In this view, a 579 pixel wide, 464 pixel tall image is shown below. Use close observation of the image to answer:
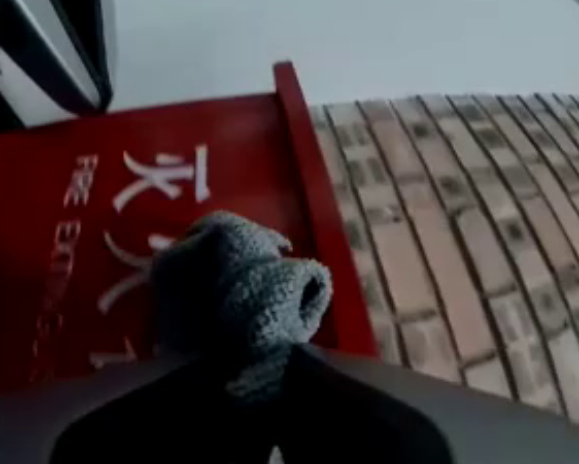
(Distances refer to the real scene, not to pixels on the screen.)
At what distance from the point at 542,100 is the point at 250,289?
0.749 meters

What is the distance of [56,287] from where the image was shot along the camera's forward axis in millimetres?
147

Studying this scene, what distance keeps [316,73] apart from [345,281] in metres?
0.420

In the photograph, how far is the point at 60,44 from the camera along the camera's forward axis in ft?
0.381

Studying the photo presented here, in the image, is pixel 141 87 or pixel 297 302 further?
pixel 141 87

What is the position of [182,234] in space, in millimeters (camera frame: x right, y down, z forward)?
(-58, 2, 164)

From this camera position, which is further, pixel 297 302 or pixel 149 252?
pixel 149 252

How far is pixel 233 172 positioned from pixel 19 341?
0.515 feet

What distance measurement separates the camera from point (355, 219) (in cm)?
39.8

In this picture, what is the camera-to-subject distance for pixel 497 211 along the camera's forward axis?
401mm

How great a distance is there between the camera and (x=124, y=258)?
0.156 metres

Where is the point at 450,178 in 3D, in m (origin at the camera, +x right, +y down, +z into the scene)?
(0.236, -0.074, 0.427)

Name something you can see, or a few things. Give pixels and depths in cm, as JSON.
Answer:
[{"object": "bunched grey cloth", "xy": [240, 277], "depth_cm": 10.6}, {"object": "fire extinguisher box", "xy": [1, 258], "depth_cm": 15.2}, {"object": "brick wall", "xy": [538, 273], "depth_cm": 35.7}]

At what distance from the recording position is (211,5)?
37.0 centimetres

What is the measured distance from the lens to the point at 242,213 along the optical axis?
17.1cm

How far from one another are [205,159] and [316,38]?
1.176 ft

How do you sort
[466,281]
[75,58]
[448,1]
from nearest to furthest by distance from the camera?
[75,58] < [466,281] < [448,1]

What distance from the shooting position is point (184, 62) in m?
0.412
